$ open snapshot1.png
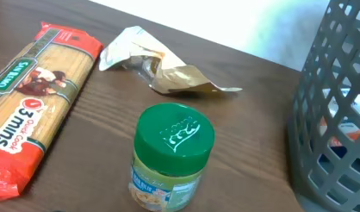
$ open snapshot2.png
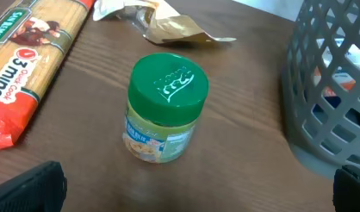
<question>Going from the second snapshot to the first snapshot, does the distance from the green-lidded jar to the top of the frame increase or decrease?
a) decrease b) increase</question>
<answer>b</answer>
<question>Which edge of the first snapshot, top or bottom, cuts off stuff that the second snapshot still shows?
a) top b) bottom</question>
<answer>b</answer>
